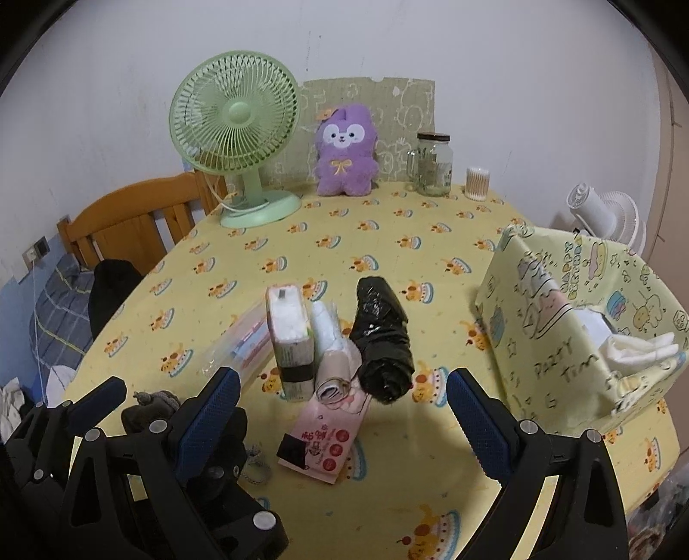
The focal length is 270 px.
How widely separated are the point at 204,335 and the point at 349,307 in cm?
15.2

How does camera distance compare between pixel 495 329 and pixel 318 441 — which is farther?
pixel 495 329

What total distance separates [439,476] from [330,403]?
0.089 meters

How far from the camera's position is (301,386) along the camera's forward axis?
17.0 centimetres

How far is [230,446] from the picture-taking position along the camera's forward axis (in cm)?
9.1

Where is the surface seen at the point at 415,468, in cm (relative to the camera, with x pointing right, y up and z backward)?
(4.6, -10.7, -13.8)

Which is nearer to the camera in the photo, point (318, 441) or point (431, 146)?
point (318, 441)

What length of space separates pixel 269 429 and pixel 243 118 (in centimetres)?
38.8

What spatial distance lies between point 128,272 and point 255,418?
753 millimetres

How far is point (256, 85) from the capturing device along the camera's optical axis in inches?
11.31

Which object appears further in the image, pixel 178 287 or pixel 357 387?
pixel 178 287

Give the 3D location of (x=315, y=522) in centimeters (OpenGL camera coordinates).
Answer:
(-1.6, -13.2, -11.3)

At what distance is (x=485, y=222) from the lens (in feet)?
1.349

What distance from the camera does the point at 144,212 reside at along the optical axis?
633 millimetres

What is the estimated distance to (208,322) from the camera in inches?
10.19

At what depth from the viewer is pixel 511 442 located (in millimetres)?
59

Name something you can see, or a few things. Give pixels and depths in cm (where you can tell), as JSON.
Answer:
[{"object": "dark grey drawstring pouch", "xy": [151, 409], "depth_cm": 13.2}, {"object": "black plastic roll", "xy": [383, 345], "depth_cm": 17.6}, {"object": "pink packet", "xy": [327, 440], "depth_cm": 15.1}, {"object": "clear plastic packet", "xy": [241, 340]}, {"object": "glass jar", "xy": [433, 164]}, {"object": "wooden bed headboard", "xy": [129, 220], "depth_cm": 64.8}]

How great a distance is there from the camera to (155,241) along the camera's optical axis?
70.9 cm
